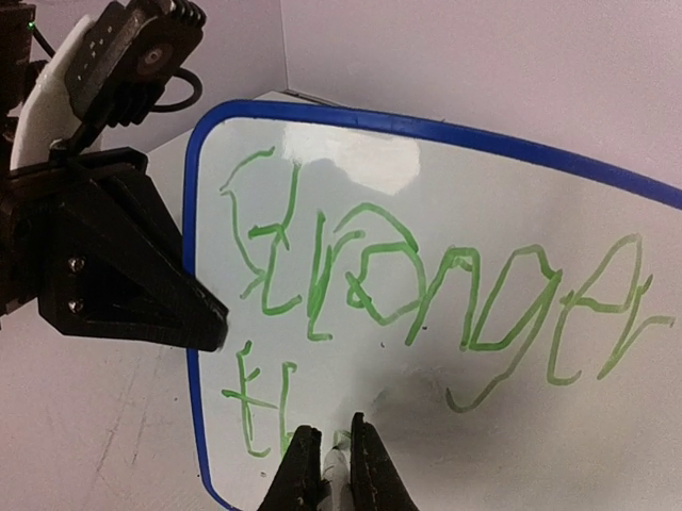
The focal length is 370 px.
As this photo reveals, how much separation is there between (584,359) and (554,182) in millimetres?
57

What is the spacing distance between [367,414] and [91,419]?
0.24m

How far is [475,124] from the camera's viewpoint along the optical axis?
460mm

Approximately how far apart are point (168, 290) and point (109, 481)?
195 millimetres

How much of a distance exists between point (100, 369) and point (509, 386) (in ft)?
0.99

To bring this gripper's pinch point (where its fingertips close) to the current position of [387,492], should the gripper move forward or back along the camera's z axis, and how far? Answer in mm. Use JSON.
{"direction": "back", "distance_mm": 32}

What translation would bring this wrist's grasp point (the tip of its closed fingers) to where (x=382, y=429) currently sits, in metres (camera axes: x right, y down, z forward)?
(0.016, 0.013, 0.031)

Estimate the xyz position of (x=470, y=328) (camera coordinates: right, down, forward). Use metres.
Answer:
(0.042, 0.022, 0.105)

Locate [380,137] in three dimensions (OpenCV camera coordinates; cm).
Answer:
(1.3, -3.3, 9.9)

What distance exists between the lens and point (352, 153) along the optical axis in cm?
10.2

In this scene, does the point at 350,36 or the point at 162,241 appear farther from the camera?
the point at 350,36

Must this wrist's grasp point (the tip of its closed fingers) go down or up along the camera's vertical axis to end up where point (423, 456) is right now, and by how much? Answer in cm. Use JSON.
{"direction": "down", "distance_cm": 2.5}

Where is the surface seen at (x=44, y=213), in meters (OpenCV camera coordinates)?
(-0.106, -0.016, 0.105)

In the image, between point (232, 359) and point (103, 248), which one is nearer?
point (103, 248)

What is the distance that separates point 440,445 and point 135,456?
21.7cm

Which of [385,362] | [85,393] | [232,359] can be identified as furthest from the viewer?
[85,393]

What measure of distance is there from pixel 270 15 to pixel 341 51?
0.501 ft

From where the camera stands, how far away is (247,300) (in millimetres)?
127

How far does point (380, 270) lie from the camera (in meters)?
0.11

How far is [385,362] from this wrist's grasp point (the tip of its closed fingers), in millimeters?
32

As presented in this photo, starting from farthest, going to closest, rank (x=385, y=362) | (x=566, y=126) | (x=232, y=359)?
(x=566, y=126)
(x=232, y=359)
(x=385, y=362)

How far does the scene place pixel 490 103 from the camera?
1.397ft

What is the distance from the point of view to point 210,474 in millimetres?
167

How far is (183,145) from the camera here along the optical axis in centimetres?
50.3

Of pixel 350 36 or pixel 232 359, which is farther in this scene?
pixel 350 36

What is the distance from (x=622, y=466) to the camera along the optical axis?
9.8cm

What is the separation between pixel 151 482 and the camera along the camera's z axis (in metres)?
0.20
